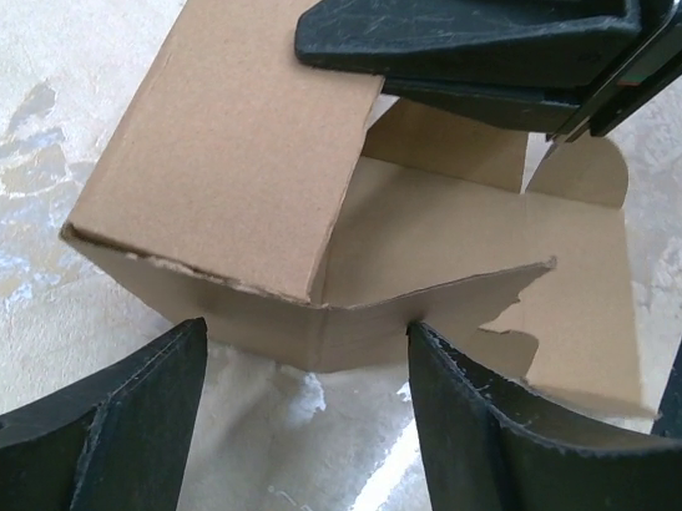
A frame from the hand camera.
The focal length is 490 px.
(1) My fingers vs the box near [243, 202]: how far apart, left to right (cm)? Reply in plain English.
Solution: Just about 1.3 cm left.
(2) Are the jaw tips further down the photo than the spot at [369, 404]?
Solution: No.
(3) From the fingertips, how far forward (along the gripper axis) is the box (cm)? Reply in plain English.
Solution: About 0.5 cm.
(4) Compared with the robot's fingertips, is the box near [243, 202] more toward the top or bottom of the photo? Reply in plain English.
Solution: The box near [243, 202] is closer to the top edge than the robot's fingertips.
